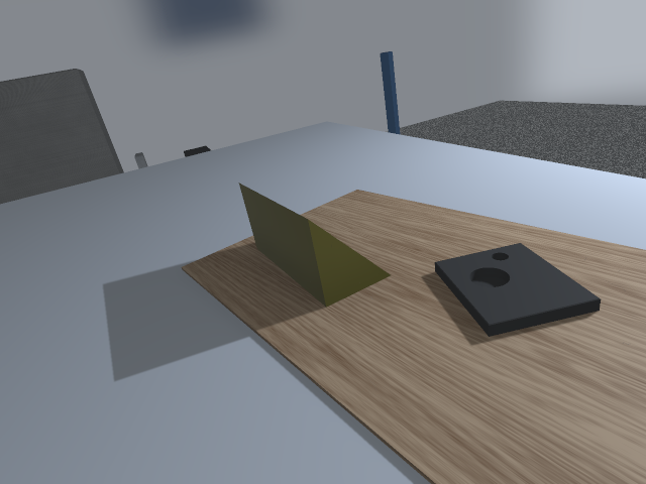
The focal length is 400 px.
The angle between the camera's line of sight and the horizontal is 25°.
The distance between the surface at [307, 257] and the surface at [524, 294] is 5in.
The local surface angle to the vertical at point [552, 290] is 90°.
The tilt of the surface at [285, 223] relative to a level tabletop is 90°.
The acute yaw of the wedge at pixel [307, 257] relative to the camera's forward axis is 25°.
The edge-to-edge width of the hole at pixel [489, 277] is 1in.
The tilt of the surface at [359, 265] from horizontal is 90°.
